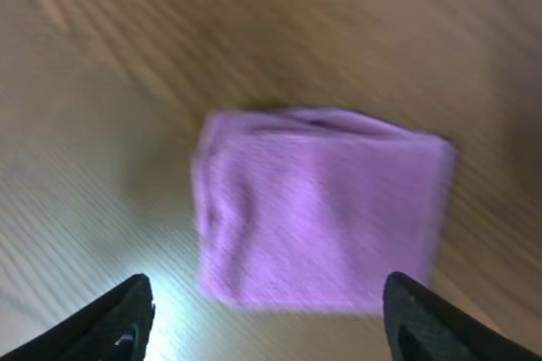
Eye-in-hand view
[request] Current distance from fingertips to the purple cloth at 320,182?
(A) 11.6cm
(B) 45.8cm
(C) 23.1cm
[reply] A
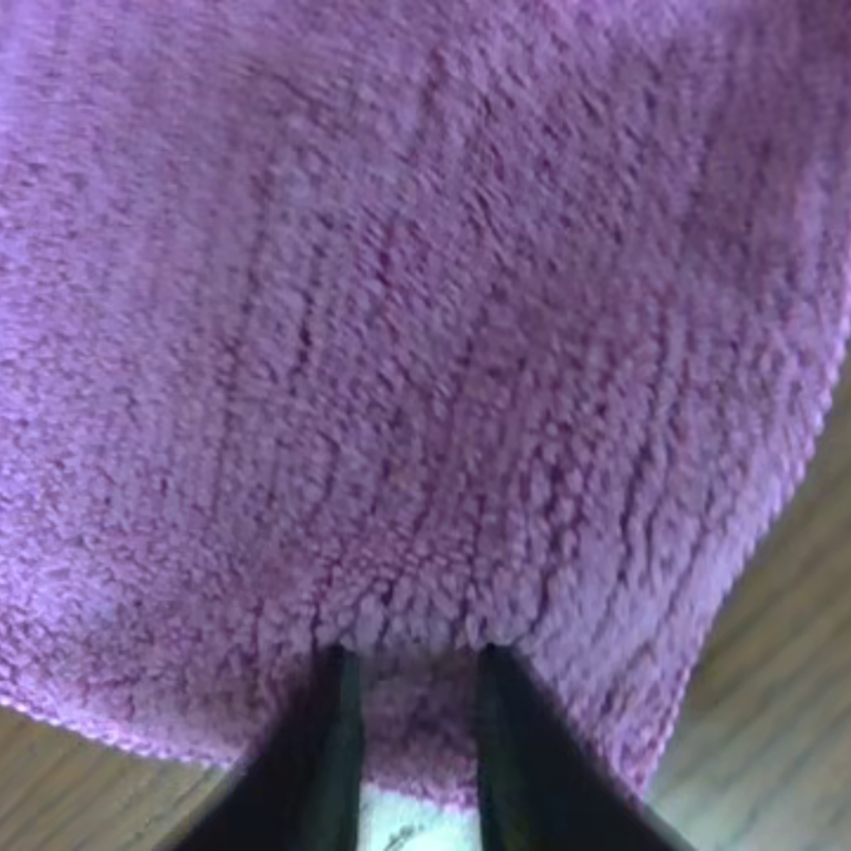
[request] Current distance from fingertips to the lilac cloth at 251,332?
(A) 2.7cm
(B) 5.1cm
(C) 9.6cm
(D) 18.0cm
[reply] B
